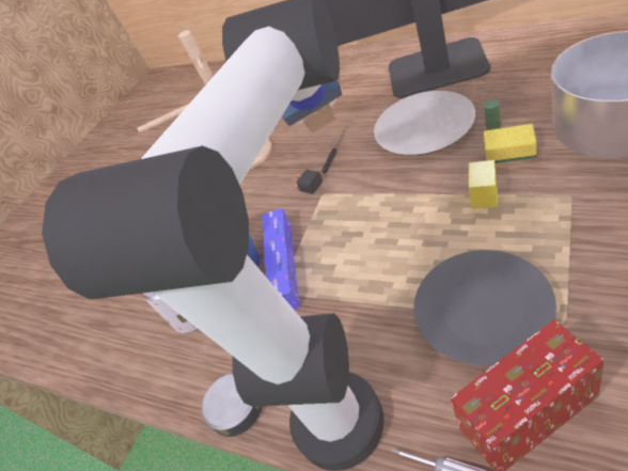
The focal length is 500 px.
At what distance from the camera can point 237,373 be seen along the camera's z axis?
1.744 feet

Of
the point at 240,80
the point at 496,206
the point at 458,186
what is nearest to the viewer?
the point at 240,80

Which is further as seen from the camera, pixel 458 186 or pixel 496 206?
pixel 458 186

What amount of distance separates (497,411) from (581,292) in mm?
258

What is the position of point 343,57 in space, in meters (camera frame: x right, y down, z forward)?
(0.080, -0.485, 1.365)

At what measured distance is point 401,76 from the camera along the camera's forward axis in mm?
1188

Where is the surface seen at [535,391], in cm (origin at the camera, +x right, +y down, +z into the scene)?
(23.8, 16.7, 53.9)

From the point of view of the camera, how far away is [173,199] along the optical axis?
0.984 feet

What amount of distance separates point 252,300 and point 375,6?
2.865 ft

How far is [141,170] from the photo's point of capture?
322 mm

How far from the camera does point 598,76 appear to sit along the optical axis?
36.31 inches

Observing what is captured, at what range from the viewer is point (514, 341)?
668 millimetres

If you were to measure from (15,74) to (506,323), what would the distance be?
54.45 inches

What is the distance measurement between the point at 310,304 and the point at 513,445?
38.4cm

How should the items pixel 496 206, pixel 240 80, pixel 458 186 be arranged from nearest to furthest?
pixel 240 80
pixel 496 206
pixel 458 186

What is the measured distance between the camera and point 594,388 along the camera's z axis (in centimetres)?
57.3

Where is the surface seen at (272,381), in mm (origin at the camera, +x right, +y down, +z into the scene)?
(-42, 149, 518)

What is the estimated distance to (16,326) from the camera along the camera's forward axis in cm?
105.7

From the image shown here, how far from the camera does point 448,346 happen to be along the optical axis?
2.250ft

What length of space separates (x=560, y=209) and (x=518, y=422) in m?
0.40

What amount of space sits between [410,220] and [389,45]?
2.135 feet

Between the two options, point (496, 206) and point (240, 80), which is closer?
point (240, 80)
